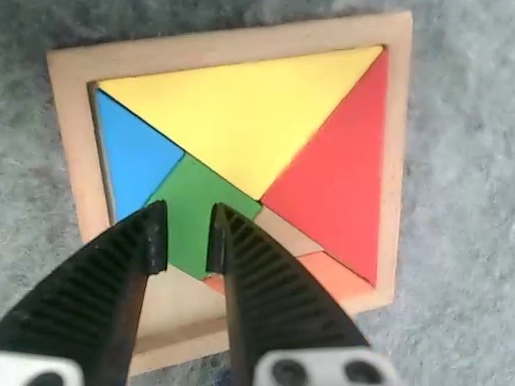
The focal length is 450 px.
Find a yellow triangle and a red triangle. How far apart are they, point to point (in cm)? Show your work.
Yellow triangle: at (245, 116), depth ≈ 15.2 cm
Red triangle: at (327, 193), depth ≈ 16.9 cm
Gap in the image plane ≈ 4.2 cm
Depth gap = 16.9 - 15.2 = 1.7 cm
Distance = sqrt(gap in the image plane^2 + depth gap^2) = sqrt(4.2^2 + 1.7^2) = 4.5 cm
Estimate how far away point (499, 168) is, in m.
0.202
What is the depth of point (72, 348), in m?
0.078
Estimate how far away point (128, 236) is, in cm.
11.1
